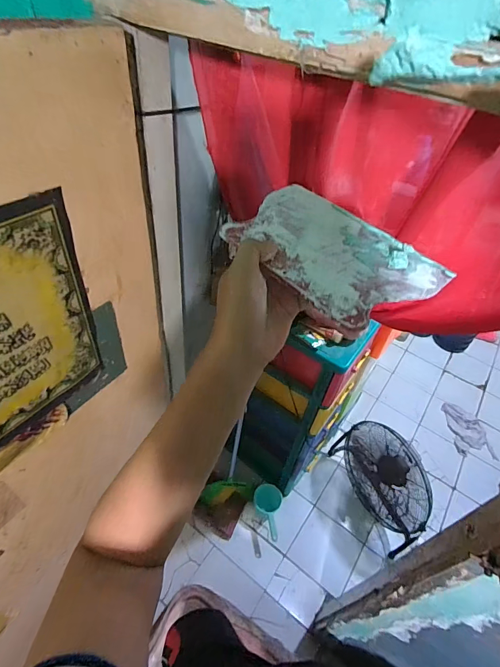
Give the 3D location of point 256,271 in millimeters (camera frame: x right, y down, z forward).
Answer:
(5, -54, 312)

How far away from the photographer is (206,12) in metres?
0.406

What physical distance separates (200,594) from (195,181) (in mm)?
1286

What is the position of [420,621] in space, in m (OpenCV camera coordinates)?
(0.441, 0.746, 0.926)

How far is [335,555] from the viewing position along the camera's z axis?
1.908 meters

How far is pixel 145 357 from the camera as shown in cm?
84.8

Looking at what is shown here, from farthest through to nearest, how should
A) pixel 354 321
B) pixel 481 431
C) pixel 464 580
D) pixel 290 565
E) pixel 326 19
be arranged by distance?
pixel 481 431 > pixel 290 565 > pixel 464 580 > pixel 326 19 > pixel 354 321

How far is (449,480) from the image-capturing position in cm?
215.2

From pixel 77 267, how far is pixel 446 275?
1.690ft

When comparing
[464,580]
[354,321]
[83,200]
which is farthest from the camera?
[464,580]

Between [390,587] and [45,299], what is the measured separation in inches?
44.04

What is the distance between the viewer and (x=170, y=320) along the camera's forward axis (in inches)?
36.08

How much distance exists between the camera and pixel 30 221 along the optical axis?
0.465m

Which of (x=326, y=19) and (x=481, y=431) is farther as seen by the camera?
(x=481, y=431)

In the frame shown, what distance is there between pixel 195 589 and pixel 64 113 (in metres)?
1.370

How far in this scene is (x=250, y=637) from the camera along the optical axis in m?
1.208

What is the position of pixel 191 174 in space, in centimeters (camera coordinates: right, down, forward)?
(-13.3, -35.9, 80.8)

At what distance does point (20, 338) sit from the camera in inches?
21.26

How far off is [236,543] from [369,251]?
6.314 feet

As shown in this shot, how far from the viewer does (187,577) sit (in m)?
1.769

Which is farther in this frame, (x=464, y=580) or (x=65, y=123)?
(x=464, y=580)

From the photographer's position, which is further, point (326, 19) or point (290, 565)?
point (290, 565)

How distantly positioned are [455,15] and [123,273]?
564mm
